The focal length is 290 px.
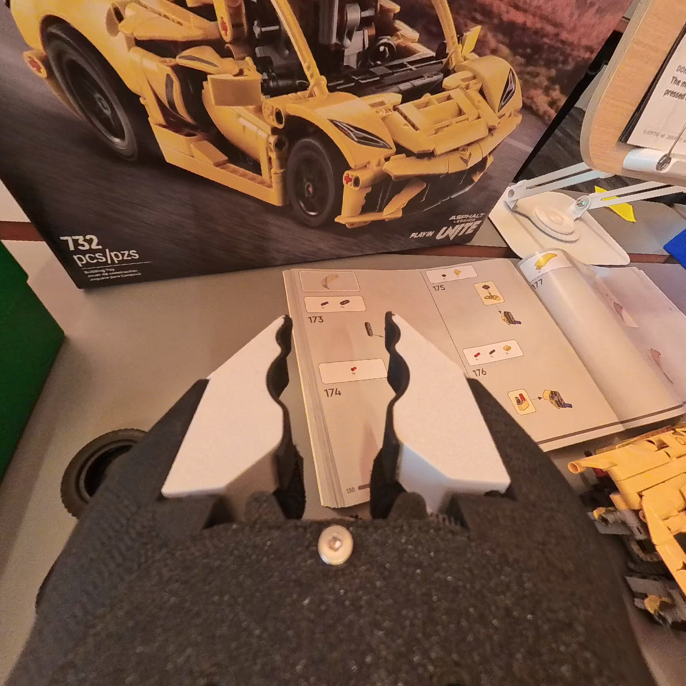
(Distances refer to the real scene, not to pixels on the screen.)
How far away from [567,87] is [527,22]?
81mm

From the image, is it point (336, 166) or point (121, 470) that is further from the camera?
point (336, 166)

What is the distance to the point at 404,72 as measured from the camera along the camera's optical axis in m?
0.174

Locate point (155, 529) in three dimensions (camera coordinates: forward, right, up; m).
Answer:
(0.055, -0.036, -0.036)

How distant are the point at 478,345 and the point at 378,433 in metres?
0.130

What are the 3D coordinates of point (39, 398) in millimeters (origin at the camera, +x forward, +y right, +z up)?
(169, -177, -32)

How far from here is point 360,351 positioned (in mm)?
234

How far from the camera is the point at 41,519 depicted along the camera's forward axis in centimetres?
14.3

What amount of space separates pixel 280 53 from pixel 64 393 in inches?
8.78

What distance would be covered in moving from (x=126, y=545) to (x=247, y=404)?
38 millimetres

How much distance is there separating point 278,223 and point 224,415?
184 millimetres

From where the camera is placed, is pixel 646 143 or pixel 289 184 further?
pixel 646 143

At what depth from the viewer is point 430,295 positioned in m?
0.285

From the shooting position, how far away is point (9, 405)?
14.6 centimetres

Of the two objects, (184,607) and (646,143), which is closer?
(184,607)

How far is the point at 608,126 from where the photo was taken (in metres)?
0.235

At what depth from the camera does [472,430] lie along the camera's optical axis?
7.5cm

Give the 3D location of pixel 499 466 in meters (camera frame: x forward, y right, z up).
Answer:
(0.067, 0.036, -0.028)

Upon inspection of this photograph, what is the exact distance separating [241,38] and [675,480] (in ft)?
1.159

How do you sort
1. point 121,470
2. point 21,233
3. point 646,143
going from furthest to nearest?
point 646,143, point 21,233, point 121,470

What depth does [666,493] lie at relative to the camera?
0.585 ft

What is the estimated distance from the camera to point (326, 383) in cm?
21.2

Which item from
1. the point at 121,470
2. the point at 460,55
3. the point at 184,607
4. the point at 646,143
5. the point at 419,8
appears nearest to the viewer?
the point at 184,607
